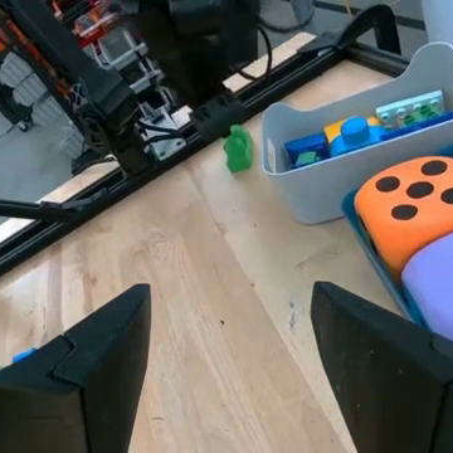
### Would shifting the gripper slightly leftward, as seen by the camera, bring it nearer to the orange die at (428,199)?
no

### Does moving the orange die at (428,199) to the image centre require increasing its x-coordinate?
no

